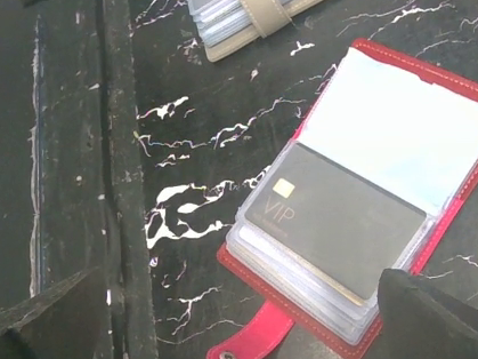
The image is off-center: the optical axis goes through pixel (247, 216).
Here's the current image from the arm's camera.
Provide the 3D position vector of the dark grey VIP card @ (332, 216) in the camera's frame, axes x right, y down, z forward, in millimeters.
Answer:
(45, 0, 264)
